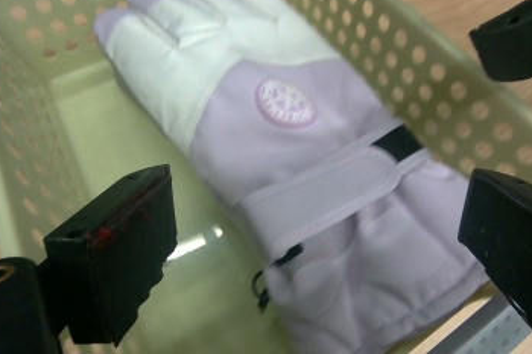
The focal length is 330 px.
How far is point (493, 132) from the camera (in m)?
0.160
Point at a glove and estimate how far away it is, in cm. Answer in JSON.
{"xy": [307, 160], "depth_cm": 14.5}
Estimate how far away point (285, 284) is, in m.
0.133
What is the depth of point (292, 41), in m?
0.181
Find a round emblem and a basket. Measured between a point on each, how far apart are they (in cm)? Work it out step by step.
Round emblem: at (286, 105), depth ≈ 15.4 cm
Basket: at (66, 137), depth ≈ 22.2 cm
Difference across the image ≈ 15.0 cm
Depth difference = 22.2 − 15.4 = 6.8 cm
Total distance = √(difference across the image² + depth difference²) = √(15.0² + 6.8²) = 16.5 cm
